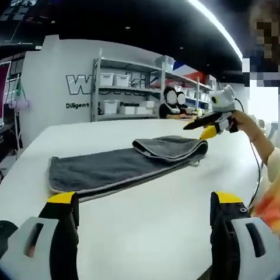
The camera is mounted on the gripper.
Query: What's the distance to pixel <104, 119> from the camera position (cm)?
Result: 271.7
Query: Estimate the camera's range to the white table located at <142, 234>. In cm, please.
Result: 13.3
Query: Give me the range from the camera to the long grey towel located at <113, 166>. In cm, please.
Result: 27.6
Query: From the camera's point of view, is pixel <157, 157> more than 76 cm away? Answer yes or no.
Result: No
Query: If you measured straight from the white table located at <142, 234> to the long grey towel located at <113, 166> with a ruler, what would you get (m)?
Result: 0.170
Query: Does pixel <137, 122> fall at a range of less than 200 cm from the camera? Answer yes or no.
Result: Yes
